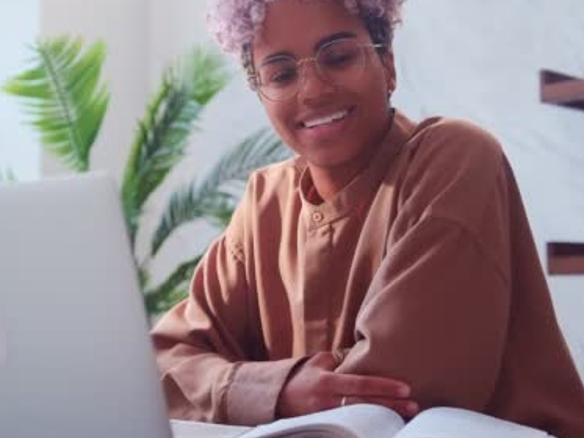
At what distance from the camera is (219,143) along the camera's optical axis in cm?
333

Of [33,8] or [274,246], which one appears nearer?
[274,246]

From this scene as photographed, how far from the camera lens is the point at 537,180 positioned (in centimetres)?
247

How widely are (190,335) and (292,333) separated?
0.16m

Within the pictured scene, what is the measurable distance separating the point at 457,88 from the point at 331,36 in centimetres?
132

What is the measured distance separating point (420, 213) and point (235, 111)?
2084 mm

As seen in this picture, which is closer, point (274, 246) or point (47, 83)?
point (274, 246)

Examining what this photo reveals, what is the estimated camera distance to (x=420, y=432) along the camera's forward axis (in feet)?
2.41

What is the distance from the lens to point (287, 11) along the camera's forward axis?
140cm

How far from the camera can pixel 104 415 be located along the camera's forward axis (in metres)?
0.71

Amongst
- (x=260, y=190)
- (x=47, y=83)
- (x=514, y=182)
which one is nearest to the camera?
(x=514, y=182)

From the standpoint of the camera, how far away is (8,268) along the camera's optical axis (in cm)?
76

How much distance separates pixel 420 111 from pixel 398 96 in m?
0.10

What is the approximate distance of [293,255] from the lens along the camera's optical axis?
147 cm

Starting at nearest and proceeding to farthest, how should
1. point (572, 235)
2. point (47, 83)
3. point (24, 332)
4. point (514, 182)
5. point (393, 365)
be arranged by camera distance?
point (24, 332), point (393, 365), point (514, 182), point (572, 235), point (47, 83)

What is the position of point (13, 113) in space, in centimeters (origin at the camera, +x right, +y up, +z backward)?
(-96, 37, -332)

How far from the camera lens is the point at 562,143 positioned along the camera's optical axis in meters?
2.41

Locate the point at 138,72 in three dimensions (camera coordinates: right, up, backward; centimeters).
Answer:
(-57, 55, -359)

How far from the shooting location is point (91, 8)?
3.44 meters

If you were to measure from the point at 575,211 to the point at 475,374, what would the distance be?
135 cm

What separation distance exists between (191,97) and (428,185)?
5.46 feet

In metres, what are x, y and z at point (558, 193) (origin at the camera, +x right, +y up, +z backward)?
(0.67, 0.07, -2.42)

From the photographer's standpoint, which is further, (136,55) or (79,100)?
(136,55)
